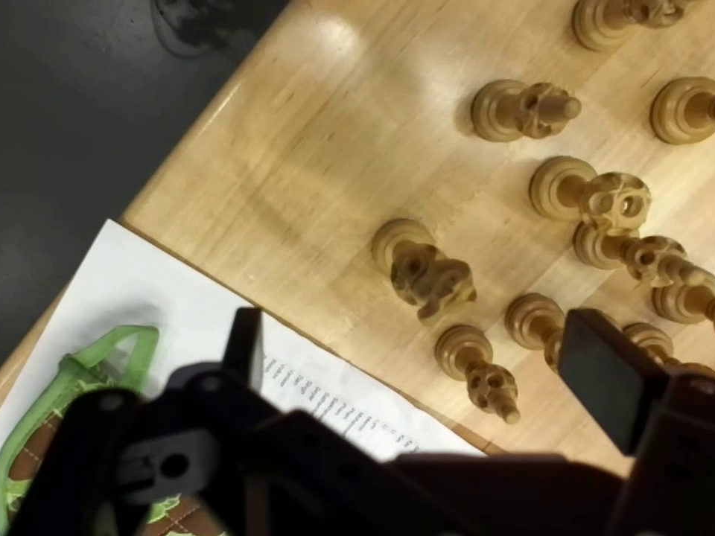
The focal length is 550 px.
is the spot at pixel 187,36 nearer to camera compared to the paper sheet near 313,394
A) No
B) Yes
A)
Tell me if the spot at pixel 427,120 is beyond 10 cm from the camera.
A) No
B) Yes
B)
